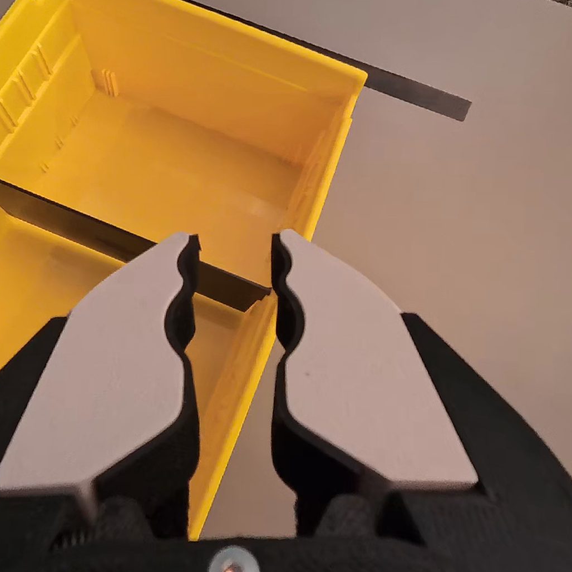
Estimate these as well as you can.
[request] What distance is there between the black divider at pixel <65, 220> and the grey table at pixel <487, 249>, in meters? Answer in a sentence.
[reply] As the crow flies, the black divider at pixel <65, 220> to the grey table at pixel <487, 249> is 0.316 meters.
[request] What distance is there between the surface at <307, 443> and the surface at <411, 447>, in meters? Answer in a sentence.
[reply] As the crow flies, the surface at <307, 443> to the surface at <411, 447> is 0.016 meters.
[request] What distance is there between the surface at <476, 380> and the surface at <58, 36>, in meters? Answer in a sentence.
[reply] As the crow flies, the surface at <476, 380> to the surface at <58, 36> is 0.331 meters.
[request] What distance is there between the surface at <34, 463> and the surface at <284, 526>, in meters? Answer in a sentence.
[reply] As the crow flies, the surface at <34, 463> to the surface at <284, 526> is 0.264 meters.
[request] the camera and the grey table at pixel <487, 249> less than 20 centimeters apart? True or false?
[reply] false
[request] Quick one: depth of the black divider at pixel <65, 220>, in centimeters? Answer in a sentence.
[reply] Seen from the camera, the black divider at pixel <65, 220> lies at a depth of 26.7 centimeters.
